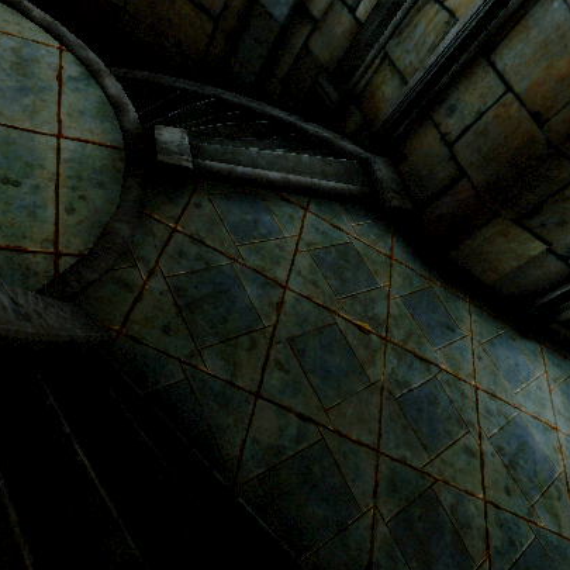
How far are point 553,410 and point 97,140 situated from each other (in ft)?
15.0

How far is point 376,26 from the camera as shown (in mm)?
4763

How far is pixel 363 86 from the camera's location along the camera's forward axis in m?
5.00

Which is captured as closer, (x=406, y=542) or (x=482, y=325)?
(x=406, y=542)

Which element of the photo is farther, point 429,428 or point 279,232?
point 279,232

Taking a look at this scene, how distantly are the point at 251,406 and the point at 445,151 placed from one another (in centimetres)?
297

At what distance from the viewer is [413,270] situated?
4370mm

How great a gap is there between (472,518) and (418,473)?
487mm

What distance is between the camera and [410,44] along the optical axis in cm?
451

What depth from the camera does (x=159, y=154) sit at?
10.5ft

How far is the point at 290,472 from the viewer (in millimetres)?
2696

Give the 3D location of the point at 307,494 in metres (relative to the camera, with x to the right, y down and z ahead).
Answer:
(0.13, 1.25, 2.67)

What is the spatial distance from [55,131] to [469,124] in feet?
11.1

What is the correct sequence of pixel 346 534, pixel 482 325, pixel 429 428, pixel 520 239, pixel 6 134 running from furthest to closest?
pixel 482 325
pixel 520 239
pixel 429 428
pixel 6 134
pixel 346 534

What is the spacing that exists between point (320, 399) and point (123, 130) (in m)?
2.51

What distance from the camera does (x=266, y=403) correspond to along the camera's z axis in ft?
9.38

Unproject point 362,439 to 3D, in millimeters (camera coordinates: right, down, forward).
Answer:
(515, 1054, 3076)

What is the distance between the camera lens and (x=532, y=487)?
3.64 meters

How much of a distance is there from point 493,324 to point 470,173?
1.51 m

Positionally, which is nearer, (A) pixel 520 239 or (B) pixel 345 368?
(B) pixel 345 368

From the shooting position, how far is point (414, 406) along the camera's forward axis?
347cm

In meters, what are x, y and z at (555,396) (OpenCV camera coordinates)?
(2.54, 1.06, 4.43)

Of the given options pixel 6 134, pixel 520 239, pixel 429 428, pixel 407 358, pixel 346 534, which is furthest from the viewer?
pixel 520 239
